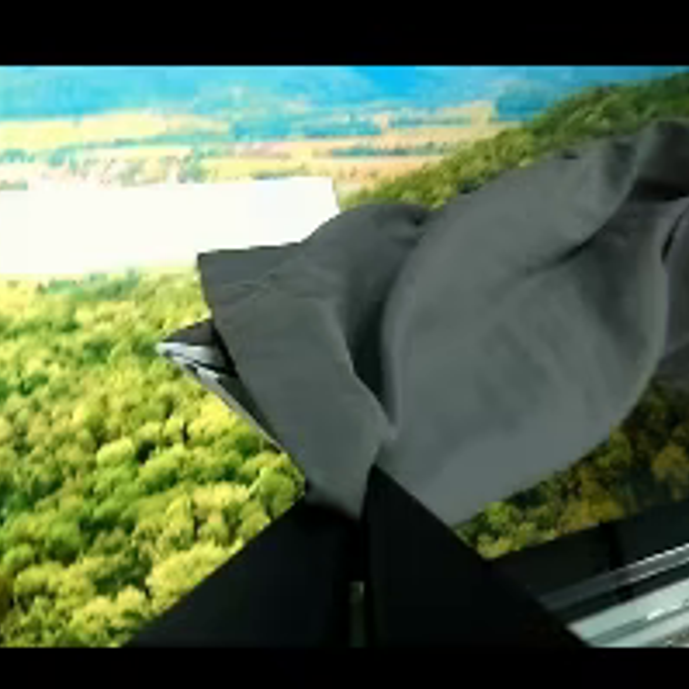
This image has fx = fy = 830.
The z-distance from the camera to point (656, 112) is 76.2 centimeters.
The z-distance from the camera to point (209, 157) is 57.1 centimeters.
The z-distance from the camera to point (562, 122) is 71.2 centimeters.
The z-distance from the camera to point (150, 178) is 55.1 centimeters.
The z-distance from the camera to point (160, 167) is 55.5 centimeters.
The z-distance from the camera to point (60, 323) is 50.4 centimeters.
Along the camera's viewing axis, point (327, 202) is 60.1 centimeters out.
